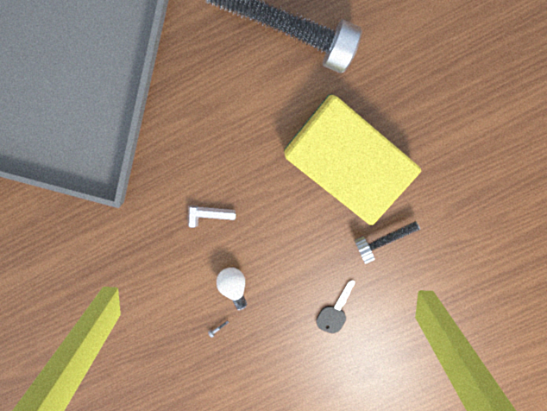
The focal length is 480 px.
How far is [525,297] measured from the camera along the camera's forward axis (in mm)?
480

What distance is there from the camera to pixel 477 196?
44.6 centimetres

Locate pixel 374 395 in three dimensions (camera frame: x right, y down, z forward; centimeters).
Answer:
(10.7, 20.1, 50.9)

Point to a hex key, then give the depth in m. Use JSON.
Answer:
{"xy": [208, 213], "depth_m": 0.433}

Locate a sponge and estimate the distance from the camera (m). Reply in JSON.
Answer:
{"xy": [351, 160], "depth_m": 0.403}

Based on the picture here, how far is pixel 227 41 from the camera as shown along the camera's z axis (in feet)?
1.30

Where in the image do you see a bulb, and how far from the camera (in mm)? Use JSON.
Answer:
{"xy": [232, 286], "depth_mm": 436}

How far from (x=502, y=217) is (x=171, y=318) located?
33.2cm

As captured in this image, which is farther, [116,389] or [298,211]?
[116,389]

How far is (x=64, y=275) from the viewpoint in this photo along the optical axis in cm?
45.5

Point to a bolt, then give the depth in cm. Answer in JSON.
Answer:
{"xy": [311, 33], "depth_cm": 37.4}

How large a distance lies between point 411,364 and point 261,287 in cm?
17.9

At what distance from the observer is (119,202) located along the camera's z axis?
418 mm

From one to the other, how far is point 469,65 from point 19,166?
0.40 metres

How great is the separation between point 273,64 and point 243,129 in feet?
0.20

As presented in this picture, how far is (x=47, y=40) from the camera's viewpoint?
0.39 m

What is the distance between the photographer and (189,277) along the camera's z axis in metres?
0.46

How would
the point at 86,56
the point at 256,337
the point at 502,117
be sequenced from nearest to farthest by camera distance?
the point at 86,56 < the point at 502,117 < the point at 256,337

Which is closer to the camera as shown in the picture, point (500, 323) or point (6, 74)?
point (6, 74)

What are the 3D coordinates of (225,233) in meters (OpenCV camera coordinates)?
(-0.045, 0.026, 0.448)

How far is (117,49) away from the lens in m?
0.39
